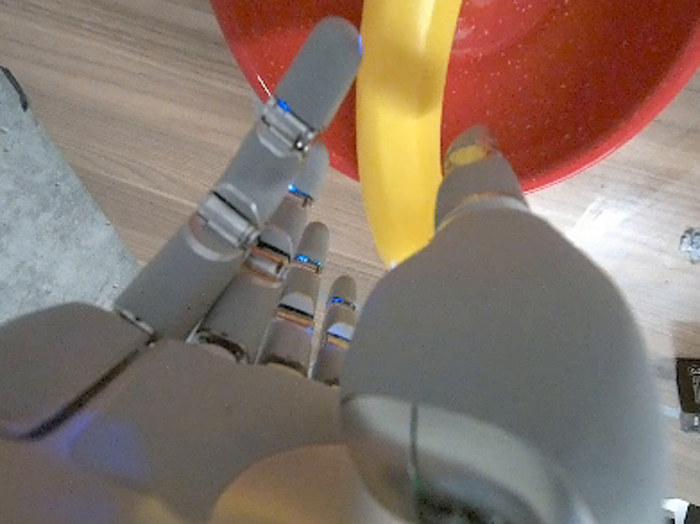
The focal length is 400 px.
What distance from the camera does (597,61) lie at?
0.152 metres

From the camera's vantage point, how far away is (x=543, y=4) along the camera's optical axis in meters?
0.165

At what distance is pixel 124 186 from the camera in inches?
15.28

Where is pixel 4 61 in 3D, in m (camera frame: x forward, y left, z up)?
(0.303, 0.257, 0.137)

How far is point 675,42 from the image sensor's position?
0.119 meters

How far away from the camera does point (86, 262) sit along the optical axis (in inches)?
17.94

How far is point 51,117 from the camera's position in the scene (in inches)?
13.30

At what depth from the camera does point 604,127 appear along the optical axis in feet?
0.462

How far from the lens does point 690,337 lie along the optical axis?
0.960 ft

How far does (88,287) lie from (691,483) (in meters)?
0.802

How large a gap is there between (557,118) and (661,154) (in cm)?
7.6

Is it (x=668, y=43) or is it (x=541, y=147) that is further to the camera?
(x=541, y=147)

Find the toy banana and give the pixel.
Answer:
[407,108]

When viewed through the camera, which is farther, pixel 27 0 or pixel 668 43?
pixel 27 0

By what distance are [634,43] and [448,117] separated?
0.076m

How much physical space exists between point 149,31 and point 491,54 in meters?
0.195

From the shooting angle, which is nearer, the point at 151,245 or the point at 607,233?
the point at 607,233

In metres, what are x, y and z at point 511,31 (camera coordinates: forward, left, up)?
(0.176, -0.070, 0.093)
